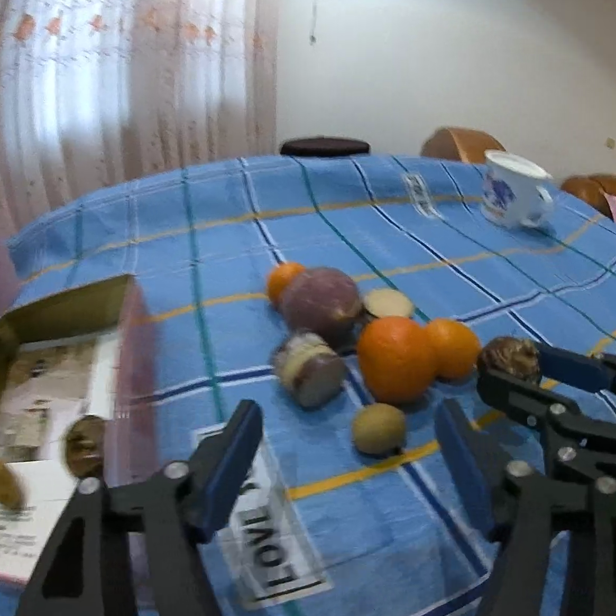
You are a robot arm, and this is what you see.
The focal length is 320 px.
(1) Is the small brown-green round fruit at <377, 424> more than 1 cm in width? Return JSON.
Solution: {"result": true}
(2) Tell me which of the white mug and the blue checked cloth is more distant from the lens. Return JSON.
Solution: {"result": "white mug"}
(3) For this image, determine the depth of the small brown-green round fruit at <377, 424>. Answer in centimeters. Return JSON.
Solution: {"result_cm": 14.6}
